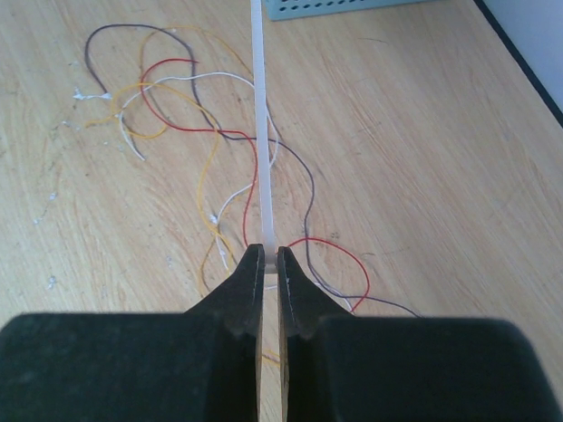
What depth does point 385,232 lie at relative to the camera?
406 millimetres

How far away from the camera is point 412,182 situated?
1.389ft

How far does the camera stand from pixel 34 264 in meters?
0.346

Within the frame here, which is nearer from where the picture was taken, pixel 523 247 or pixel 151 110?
pixel 151 110

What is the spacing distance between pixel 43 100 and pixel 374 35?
0.398 m

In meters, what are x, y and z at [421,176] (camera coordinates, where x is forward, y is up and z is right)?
(0.426, 0.042, 0.168)

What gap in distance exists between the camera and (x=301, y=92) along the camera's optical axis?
42.5cm

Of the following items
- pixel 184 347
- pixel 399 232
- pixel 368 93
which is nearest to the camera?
pixel 184 347

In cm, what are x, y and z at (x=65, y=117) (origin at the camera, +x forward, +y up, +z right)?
(37.8, 10.0, -23.1)

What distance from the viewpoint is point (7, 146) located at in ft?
1.192

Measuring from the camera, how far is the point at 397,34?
1.512 ft

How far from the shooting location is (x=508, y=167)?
447 mm

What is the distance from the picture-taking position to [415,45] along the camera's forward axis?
1.515ft

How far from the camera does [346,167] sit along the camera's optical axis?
415 millimetres

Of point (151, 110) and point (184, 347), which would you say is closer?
point (184, 347)

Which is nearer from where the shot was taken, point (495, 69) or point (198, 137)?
point (198, 137)

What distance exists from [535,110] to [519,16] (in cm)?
13.4

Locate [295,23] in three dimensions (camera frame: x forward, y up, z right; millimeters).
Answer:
(441, 233, 17)

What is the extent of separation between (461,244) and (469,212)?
0.136 ft

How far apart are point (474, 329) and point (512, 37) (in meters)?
0.622

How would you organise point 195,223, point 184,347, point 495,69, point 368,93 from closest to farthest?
point 184,347, point 195,223, point 368,93, point 495,69

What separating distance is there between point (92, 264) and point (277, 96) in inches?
10.70

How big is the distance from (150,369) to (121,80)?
0.431 meters
